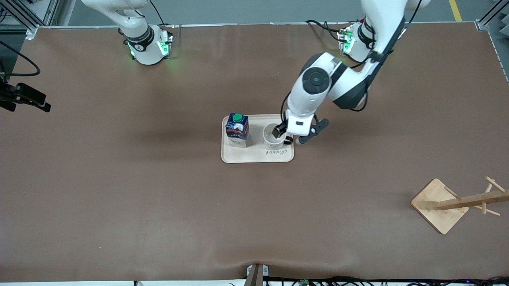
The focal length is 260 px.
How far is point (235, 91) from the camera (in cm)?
122.4
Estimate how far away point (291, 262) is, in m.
0.95
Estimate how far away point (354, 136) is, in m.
1.13
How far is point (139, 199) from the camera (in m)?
1.06
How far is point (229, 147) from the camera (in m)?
1.12
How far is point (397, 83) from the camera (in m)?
1.22
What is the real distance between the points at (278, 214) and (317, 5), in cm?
215.9
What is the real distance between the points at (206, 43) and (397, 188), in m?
1.09
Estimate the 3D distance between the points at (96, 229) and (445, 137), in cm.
148.3
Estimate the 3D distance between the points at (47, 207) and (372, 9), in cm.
131.9
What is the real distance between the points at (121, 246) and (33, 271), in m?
0.32
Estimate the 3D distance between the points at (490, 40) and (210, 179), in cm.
153.7
